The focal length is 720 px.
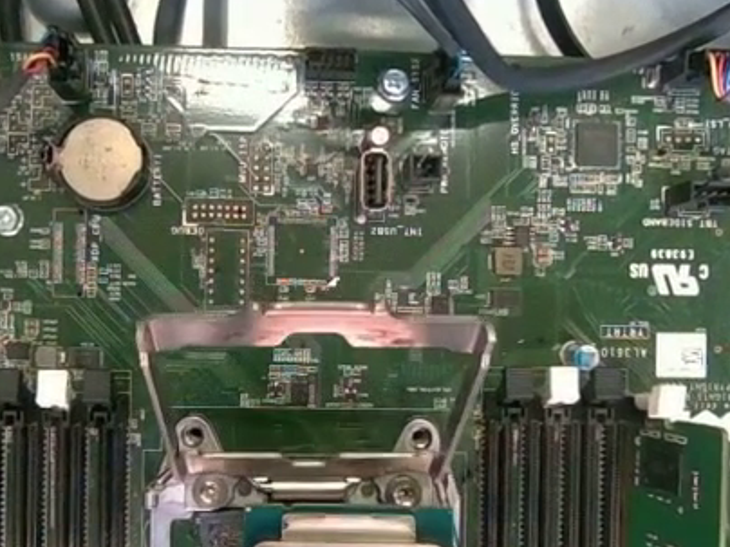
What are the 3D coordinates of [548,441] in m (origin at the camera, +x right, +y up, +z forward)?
(0.045, -0.041, 0.176)

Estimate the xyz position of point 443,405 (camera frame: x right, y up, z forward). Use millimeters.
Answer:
(19, -33, 178)

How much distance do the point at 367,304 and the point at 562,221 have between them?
0.176ft

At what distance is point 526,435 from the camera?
0.18 metres

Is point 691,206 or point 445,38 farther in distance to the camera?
point 691,206

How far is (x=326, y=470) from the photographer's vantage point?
16.9 cm

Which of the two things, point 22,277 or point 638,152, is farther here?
point 638,152

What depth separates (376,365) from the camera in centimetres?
17.7

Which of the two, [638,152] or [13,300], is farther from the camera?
[638,152]

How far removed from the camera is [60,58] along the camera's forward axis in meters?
0.16

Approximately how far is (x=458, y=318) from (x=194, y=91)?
86 mm

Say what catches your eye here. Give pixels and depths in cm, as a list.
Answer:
- cover (311,329): 17.6 cm

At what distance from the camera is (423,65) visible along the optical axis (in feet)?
0.61

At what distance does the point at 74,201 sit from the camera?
17.2 cm

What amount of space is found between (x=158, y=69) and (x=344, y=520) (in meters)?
0.12

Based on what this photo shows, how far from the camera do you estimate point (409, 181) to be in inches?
7.08

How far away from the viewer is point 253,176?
0.18m

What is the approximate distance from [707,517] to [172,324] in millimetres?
126
